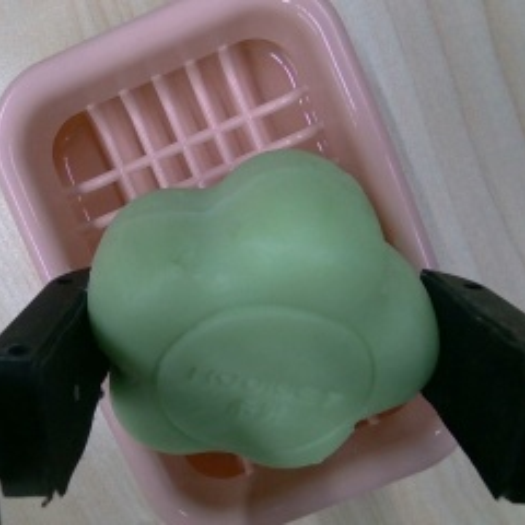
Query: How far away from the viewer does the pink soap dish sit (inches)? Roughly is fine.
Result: ~4 inches
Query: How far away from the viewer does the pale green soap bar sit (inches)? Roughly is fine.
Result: ~3 inches
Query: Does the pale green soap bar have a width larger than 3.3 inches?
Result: no
